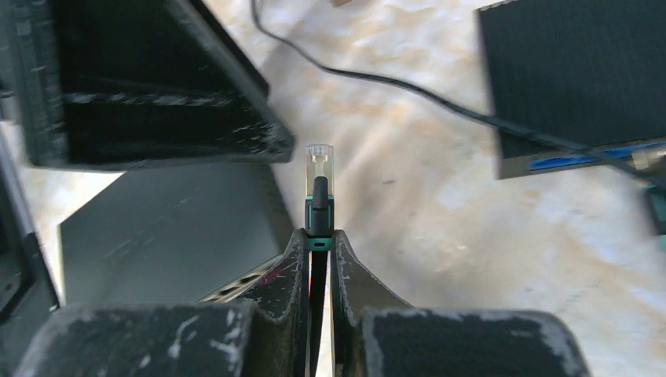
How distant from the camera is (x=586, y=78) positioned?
11.5 centimetres

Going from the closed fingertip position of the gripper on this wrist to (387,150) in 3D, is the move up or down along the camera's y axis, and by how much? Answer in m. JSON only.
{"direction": "up", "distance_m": 0.041}

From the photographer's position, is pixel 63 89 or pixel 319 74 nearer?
pixel 63 89

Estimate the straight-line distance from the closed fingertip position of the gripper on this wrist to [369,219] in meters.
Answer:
0.028

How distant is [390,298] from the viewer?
0.258 feet

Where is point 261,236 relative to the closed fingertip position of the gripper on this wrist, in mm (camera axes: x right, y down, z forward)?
(-30, 1, 11)

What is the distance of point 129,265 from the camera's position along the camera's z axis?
0.640ft

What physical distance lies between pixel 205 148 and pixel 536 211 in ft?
0.434

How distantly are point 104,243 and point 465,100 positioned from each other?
22.3 centimetres

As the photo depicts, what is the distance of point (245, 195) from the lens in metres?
0.169

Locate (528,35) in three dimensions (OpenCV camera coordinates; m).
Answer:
(0.074, -0.058, 0.126)

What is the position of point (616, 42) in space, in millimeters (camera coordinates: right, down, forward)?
(96, -51, 114)

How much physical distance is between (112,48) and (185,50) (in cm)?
2.0

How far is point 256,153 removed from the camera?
13.6 centimetres

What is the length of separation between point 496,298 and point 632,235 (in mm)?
53

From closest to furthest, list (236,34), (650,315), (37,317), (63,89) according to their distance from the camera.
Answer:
(63,89) → (650,315) → (236,34) → (37,317)

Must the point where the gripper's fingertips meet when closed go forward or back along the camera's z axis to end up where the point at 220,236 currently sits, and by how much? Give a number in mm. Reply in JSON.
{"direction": "forward", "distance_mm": 22}

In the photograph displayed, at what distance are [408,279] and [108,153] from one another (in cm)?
12.5

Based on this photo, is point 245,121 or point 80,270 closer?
point 245,121

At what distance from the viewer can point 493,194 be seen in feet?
0.475

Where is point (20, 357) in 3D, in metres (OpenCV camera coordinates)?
(-0.237, 0.127, 0.256)

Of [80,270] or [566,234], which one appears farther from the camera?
[80,270]

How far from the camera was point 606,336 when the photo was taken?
4.68 inches

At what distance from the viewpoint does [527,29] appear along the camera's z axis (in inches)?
5.00

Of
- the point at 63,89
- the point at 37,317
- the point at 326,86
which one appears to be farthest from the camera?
the point at 37,317

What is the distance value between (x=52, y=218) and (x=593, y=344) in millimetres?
373

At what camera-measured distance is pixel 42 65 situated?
85 millimetres
